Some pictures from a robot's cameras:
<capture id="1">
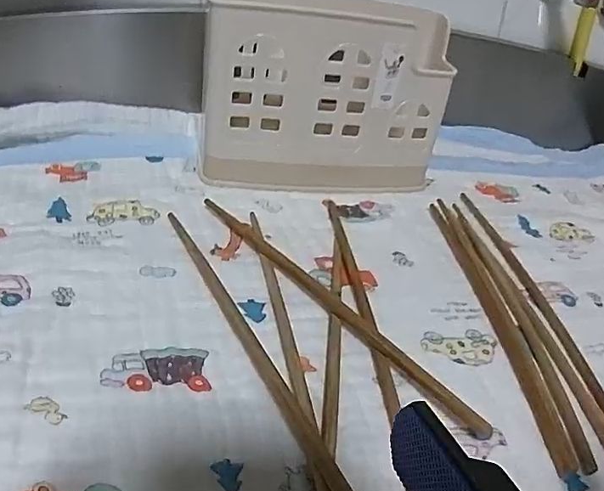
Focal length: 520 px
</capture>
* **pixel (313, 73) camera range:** 35.4 centimeters
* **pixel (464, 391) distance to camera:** 27.4 centimeters
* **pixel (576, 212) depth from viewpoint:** 47.1 centimeters
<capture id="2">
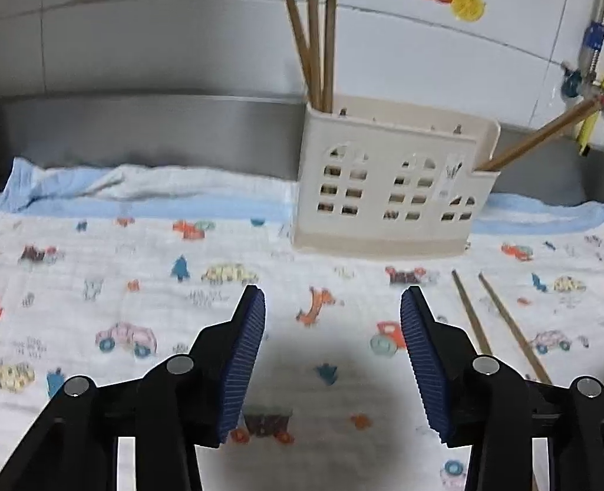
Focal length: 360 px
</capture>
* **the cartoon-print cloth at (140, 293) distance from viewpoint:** 29.0 centimeters
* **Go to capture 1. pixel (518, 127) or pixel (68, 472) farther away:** pixel (518, 127)
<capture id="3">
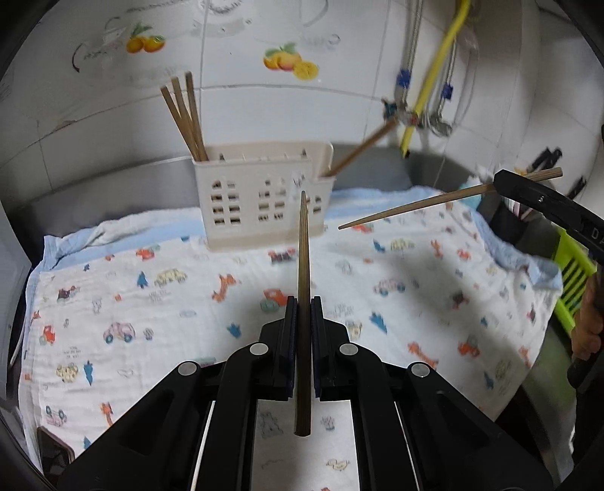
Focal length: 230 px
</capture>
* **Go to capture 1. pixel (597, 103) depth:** 59.9 centimeters
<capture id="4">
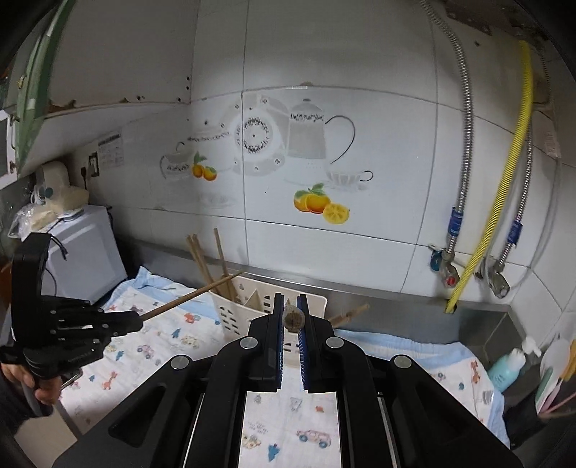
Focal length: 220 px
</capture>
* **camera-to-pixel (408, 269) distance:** 37.7 centimeters
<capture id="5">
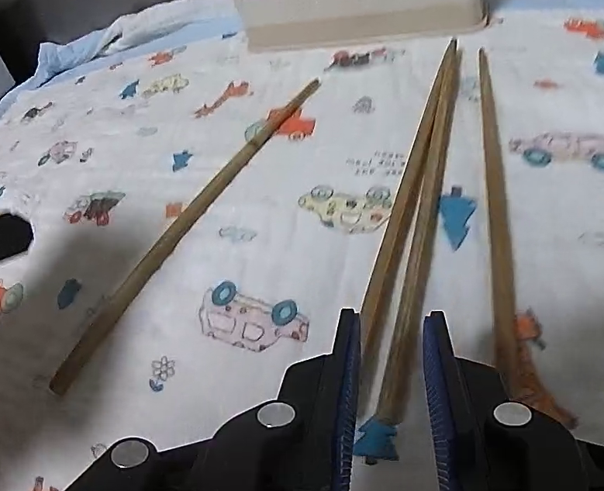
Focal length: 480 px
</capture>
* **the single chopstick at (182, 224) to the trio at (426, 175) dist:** 12.6 centimeters
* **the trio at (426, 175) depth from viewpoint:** 21.0 centimeters
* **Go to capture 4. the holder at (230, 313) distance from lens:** 36.1 centimeters
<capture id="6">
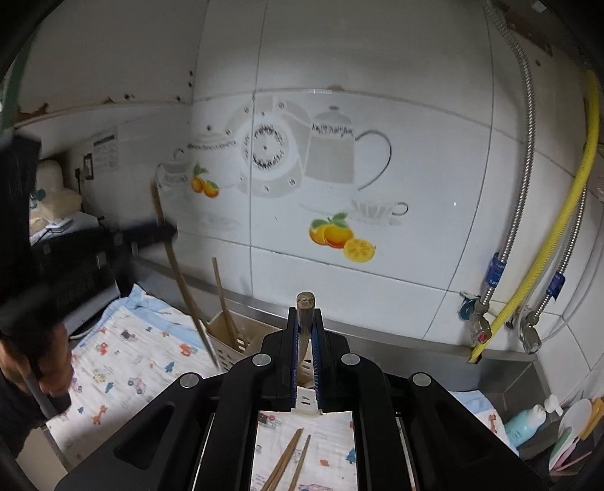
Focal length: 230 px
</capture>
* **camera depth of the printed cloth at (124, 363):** 35.4 centimeters
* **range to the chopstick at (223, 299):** 34.9 centimeters
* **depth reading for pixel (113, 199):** 47.4 centimeters
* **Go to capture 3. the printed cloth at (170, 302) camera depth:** 25.3 centimeters
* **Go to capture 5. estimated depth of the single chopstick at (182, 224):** 24.5 centimeters
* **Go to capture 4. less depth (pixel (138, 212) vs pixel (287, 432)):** pixel (287, 432)
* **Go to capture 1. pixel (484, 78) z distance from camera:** 53.2 centimeters
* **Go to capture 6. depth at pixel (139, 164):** 39.1 centimeters
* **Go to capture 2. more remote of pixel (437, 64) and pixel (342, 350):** pixel (437, 64)
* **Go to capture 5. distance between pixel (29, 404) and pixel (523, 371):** 22.0 centimeters
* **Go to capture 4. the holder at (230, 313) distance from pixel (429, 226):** 37.8 centimeters
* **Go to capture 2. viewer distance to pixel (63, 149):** 36.5 centimeters
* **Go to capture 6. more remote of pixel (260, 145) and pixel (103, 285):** pixel (260, 145)
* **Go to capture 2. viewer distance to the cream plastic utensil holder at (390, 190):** 31.1 centimeters
